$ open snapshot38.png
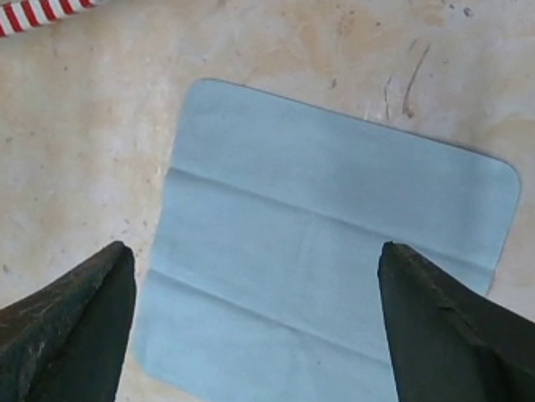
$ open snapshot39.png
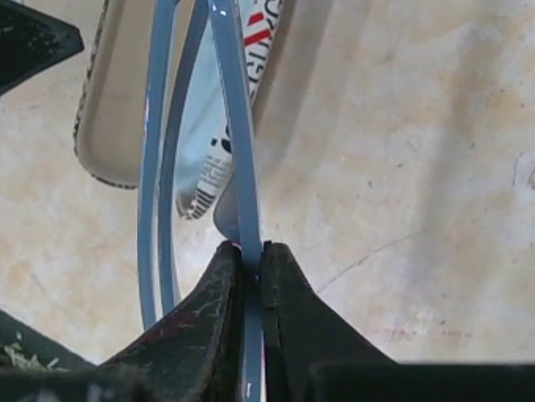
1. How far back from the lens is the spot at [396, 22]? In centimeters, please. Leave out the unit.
28.8
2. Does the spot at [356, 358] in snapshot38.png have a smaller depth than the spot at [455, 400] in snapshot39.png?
Nope
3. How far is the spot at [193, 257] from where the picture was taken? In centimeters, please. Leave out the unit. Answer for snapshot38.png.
26.9
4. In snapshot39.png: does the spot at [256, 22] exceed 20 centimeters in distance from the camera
Yep
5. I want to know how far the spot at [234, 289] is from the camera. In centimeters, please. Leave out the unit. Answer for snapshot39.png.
11.3
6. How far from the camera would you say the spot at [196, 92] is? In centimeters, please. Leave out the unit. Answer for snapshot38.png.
25.6
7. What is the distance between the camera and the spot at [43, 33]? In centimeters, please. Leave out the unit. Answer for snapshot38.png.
28.0
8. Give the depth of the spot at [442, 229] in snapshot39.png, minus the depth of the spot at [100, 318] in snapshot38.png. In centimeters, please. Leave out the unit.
16.5
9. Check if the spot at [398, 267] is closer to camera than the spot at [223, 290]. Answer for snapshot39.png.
Nope
